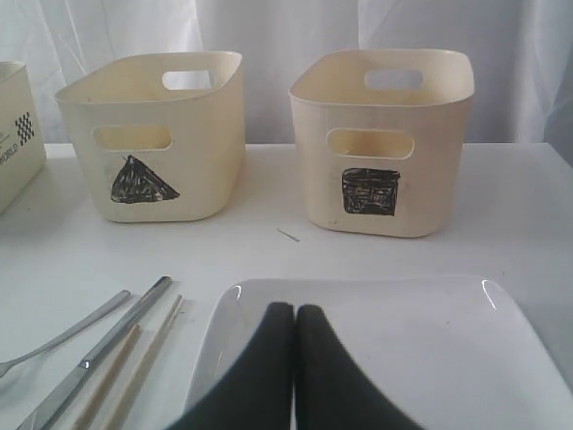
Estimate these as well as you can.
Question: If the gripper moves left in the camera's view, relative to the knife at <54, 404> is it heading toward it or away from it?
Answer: Toward it

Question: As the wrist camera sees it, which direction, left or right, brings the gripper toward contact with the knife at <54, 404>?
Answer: Left

